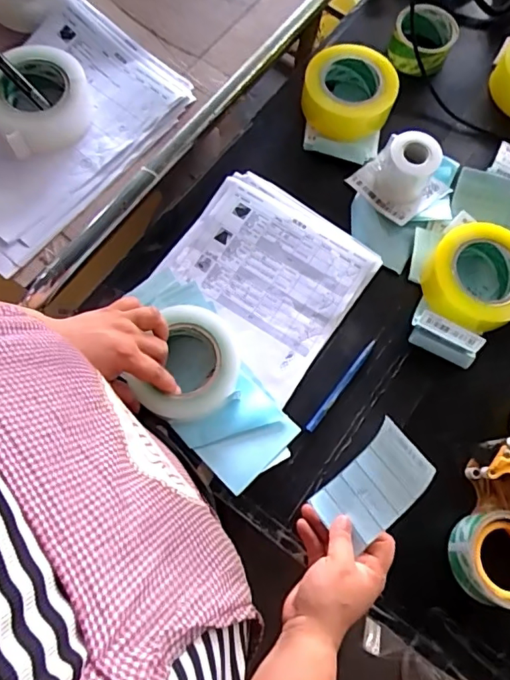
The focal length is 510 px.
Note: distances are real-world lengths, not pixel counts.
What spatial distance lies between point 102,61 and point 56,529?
0.619 meters

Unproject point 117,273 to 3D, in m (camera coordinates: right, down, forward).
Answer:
(-0.171, -0.082, 0.628)

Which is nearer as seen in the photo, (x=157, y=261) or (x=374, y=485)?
(x=374, y=485)

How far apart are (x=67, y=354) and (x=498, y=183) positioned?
1.944 ft

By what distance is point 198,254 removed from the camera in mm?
635

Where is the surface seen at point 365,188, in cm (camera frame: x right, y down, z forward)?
(14.8, -20.3, 68.4)

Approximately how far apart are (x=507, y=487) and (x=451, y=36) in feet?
2.016

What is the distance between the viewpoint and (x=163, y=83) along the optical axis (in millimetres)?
652

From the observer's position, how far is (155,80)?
25.83 inches

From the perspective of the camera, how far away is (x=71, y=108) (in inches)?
24.04

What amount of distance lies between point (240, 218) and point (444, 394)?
32.8 centimetres

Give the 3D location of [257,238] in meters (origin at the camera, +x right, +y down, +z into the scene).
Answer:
(0.003, -0.129, 0.645)

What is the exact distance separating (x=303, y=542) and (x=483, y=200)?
497mm

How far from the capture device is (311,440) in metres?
0.576

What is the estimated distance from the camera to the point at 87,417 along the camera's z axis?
1.098ft

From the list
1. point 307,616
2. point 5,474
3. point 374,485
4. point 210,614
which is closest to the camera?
point 5,474

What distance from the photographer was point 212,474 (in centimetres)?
56.6

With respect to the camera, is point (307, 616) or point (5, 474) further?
point (307, 616)

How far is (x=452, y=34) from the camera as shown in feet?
2.371

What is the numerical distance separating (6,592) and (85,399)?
0.139 m

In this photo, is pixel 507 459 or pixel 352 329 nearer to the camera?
pixel 507 459

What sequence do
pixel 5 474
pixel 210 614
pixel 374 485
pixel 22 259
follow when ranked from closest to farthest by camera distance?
pixel 5 474 < pixel 210 614 < pixel 374 485 < pixel 22 259

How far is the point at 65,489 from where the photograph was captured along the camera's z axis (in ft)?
0.932
